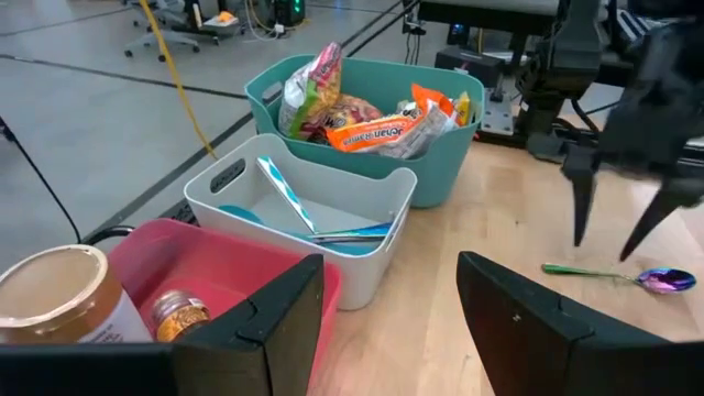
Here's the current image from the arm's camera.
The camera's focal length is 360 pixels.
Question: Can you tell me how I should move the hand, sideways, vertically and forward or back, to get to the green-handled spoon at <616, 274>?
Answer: right 25.8 centimetres / down 13.9 centimetres / forward 22.0 centimetres

